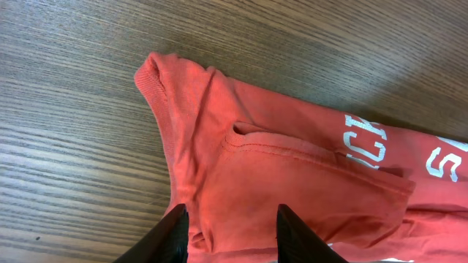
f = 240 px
### What is the depth gap between the gripper fingertips and the red garment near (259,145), along the approach direction only? Report lengths in centimeters.
Something like 8.7 centimetres.

### For the red garment, what's the left/right correction for the gripper? Report lengths in centimeters.
1.9 centimetres right, approximately.

